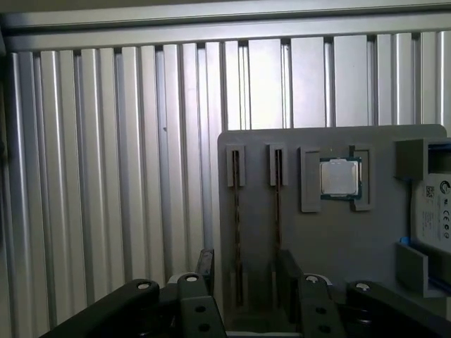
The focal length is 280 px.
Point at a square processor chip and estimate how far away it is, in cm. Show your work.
Location: (340, 174)
Edge pixels: (340, 158), (340, 199)
Apparent span = 199 − 158 = 41 px
Actual span ≈ 3.7 cm
Distance from the camera = focal length × actual span ÷ apparent span = 280 × 3.7 ÷ 41 = 25.3 cm
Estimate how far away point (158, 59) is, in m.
0.26
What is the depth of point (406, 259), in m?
0.24
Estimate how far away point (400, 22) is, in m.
0.25
